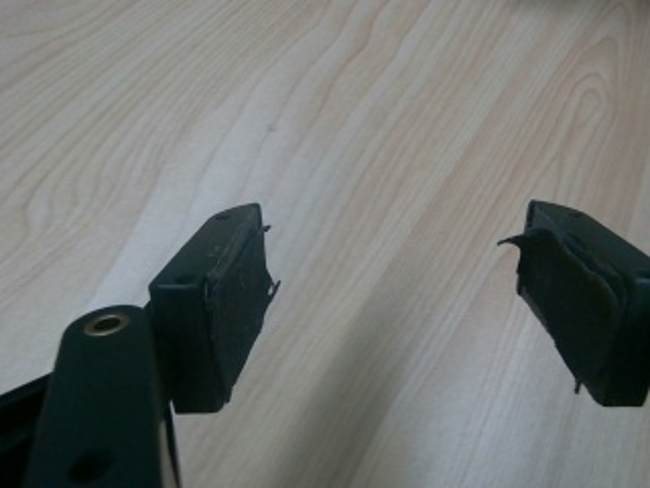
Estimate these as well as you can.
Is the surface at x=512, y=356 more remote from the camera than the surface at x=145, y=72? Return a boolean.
false
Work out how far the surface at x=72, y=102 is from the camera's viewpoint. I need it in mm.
Maybe 188 mm.
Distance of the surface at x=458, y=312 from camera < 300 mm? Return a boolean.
true
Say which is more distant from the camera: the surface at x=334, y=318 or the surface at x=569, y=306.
The surface at x=334, y=318 sits farther back.
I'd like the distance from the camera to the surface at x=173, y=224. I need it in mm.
That's 164 mm.
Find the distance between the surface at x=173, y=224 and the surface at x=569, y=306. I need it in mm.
Approximately 132 mm.
